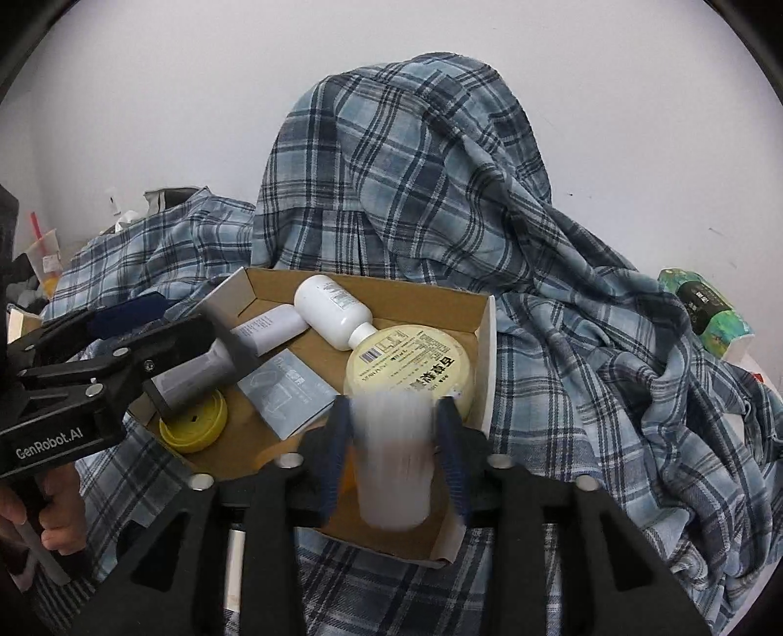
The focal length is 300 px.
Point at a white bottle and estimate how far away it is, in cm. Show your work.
Location: (330, 310)
Opposite edges: (316, 331), (351, 294)
Size in pixels = √((351 − 316)² + (331 − 294)²) = 51 px
Real size ≈ 3.9 cm
Distance from the camera = focal length × real size / size in pixels = 300 × 3.9 / 51 = 22.9 cm
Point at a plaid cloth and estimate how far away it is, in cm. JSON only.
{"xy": [409, 170], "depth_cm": 20.3}
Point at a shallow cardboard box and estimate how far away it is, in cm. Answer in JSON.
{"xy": [248, 442], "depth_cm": 17.2}
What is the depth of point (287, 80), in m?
0.301
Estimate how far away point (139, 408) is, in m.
0.170
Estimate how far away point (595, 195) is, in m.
0.283
